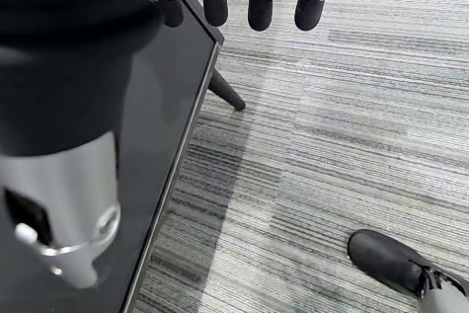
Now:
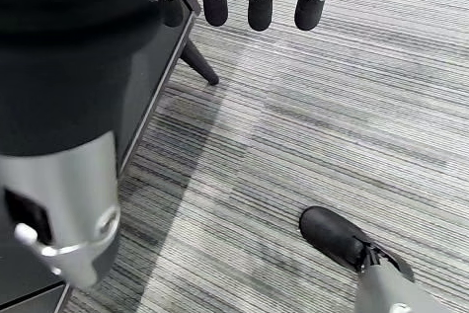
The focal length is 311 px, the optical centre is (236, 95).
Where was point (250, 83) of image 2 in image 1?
[277, 105]
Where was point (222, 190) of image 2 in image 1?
[261, 218]
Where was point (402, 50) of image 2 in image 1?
[432, 56]
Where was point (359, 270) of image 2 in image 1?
[419, 296]
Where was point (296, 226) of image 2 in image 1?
[345, 253]
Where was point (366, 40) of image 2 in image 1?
[393, 50]
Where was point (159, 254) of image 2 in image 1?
[203, 291]
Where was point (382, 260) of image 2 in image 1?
[444, 283]
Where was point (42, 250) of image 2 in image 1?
on the gripper
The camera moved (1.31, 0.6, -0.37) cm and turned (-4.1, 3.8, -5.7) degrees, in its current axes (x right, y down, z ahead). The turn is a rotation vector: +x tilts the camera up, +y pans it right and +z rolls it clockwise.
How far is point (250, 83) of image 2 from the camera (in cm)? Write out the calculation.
Match in image 1: (277, 105)
Lens distortion: small
With the camera's turn undone = (277, 105) rotated by (4.1, -3.8, 5.7) degrees = (256, 86)
Shift in x = 256 - 250 = 6 px, too small to triangulate
Depth by eye ≈ 65.5 cm
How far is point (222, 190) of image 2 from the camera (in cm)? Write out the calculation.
Match in image 1: (261, 218)
Lens distortion: small
With the camera's turn undone = (261, 218) rotated by (4.1, -3.8, 5.7) degrees = (229, 194)
Shift in x = 229 - 222 = 7 px, too small to triangulate
Depth by eye ≈ 59.8 cm
